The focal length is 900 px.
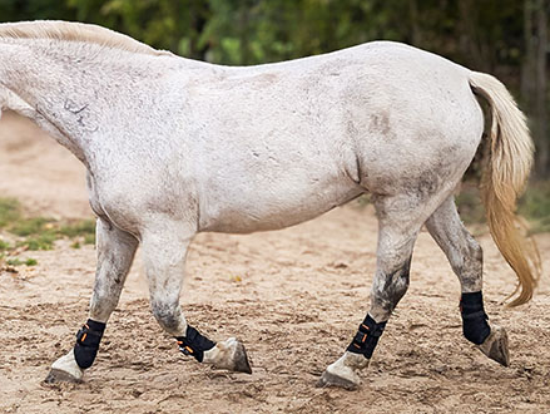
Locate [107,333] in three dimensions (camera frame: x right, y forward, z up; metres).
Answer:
(-0.95, 5.35, -0.71)

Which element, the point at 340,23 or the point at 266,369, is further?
the point at 340,23

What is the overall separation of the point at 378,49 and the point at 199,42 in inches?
494

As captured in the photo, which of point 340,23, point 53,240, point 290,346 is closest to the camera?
point 290,346

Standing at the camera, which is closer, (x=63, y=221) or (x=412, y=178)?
(x=412, y=178)

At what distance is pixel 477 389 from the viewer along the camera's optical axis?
4.27 meters

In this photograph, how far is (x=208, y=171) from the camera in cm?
419

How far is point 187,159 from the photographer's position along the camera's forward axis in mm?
4190

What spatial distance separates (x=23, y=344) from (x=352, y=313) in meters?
1.94

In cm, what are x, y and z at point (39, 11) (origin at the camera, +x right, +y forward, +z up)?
(-608, 2374, 507)

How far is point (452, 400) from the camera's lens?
4.14 metres

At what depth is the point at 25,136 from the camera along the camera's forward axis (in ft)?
55.4

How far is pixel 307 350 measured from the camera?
5001 millimetres

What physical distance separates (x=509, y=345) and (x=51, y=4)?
2023cm

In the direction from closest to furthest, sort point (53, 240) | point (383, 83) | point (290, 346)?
point (383, 83), point (290, 346), point (53, 240)

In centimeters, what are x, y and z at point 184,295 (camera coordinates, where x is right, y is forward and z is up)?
(-60, 628, -59)

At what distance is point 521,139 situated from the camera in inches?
172

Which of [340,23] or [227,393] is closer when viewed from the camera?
[227,393]

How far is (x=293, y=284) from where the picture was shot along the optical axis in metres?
6.55

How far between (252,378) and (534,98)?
7.28m

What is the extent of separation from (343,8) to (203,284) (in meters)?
6.76

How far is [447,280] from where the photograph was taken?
6.53 m

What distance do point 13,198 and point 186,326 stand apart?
623 centimetres
